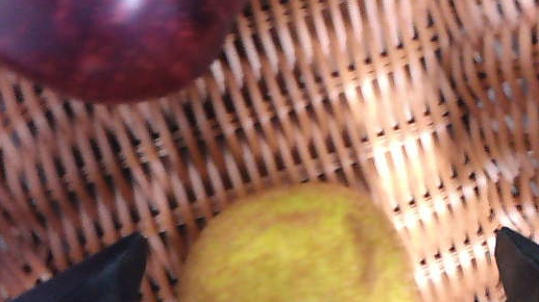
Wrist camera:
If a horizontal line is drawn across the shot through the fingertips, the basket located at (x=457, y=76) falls above it.
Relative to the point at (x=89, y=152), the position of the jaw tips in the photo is lower.
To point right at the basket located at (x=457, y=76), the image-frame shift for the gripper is up.
